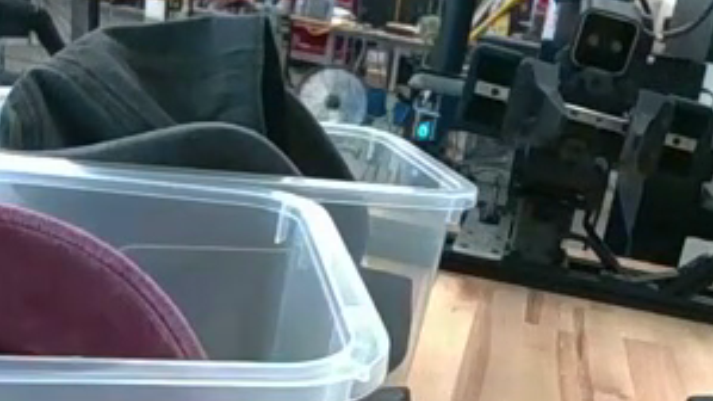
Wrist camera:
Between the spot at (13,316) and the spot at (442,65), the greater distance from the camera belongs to the spot at (442,65).
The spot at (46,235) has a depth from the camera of 24.8 cm.
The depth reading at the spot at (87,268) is 24.9 cm.
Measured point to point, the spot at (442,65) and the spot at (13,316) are 101.6 cm apart.
